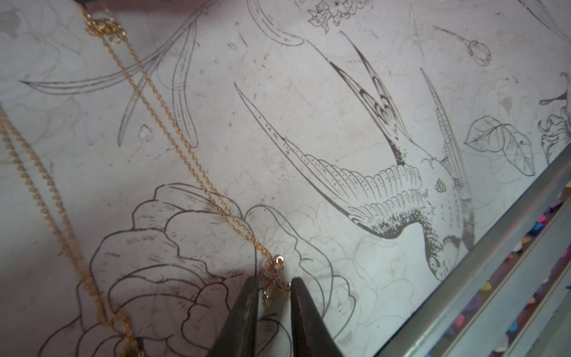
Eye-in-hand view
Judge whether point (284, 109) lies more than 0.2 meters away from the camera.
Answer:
no
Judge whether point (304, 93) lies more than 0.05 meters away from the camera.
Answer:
yes
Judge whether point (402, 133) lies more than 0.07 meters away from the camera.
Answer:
yes
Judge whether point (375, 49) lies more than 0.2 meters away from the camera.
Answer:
no
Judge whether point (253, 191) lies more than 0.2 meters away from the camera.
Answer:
no
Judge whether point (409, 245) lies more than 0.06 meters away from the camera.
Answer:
yes
